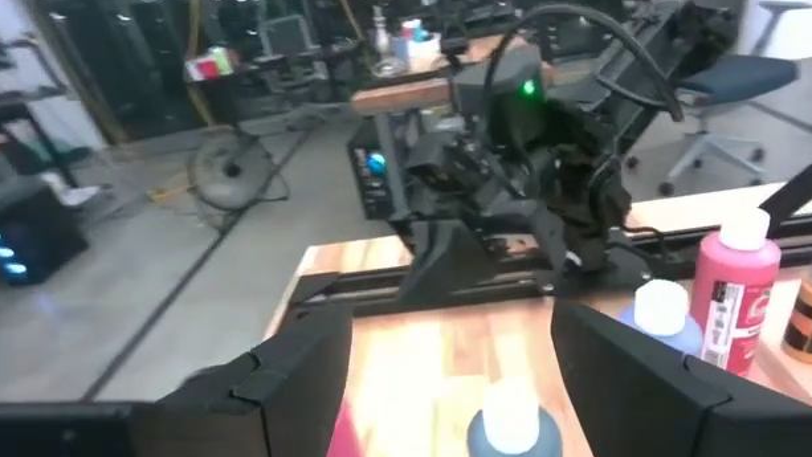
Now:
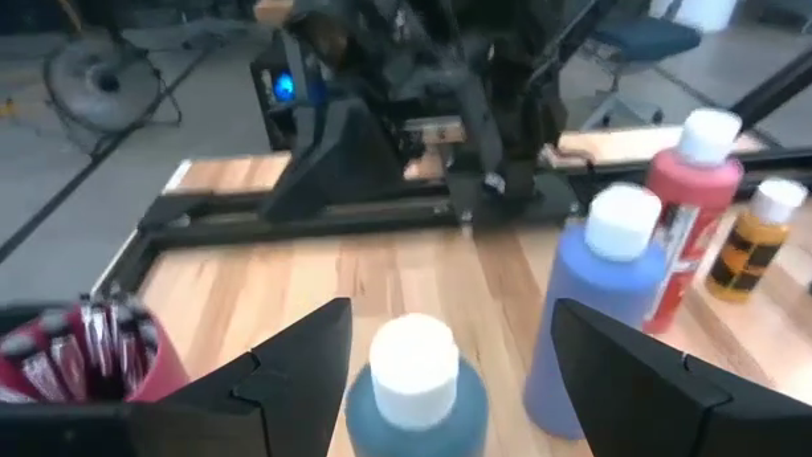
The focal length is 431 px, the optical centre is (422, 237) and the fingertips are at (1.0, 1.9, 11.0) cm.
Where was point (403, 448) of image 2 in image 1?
out of view
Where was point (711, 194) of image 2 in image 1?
[754, 273]
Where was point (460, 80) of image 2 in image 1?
[532, 209]
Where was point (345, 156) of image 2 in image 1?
[451, 260]
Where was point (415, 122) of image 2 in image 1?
[504, 233]
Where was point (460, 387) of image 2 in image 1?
[542, 426]
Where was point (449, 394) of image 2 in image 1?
[534, 428]
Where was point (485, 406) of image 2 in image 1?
[560, 439]
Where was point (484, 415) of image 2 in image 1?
[559, 445]
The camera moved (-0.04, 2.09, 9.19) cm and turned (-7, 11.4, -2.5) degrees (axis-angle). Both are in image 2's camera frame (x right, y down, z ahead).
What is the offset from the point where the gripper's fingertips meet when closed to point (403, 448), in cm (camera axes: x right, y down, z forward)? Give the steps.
In image 1: out of view, so can't triangulate
Depth ≈ 13.1 cm
Right of the camera = (x - centre x) * depth / focal length = (403 - 422) * 13.1 / 431 = -0.6 cm
Down from the camera = (y - centre y) * depth / focal length = (448 - 237) * 13.1 / 431 = 6.4 cm
From the fingertips = (right, down, depth) - fingertips = (-0.6, 6.4, 13.1) - (1.0, 1.9, 11.0) = (-1.6, 4.5, 2.1) cm
Between the fingers? no
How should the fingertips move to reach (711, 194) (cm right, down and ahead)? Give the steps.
In image 1: (754, 273)
Lens distortion: small
Without the rotation = (754, 273) rotated by (7, -11.4, 2.5) degrees = (633, 230)
Disparity in x = 633 - 711 = -78 px
Pixels from centre = 633 - 422 = 211 px
Depth = (focal length * move right - pixels from centre * move ahead) / disparity = (431 * (-0.04) - 211 * 9.19) / (-78) = (-17.24 - 1939.09) / (-78) = -1956.33 / (-78) = 25.1 cm
Right of the camera ≈ 17.1 cm
Down from the camera ≈ -2.6 cm
From the fingertips = (right, down, depth) - fingertips = (17.1, -2.6, 25.1) - (1.0, 1.9, 11.0) = (16.1, -4.5, 14.1) cm
Between the fingers? no
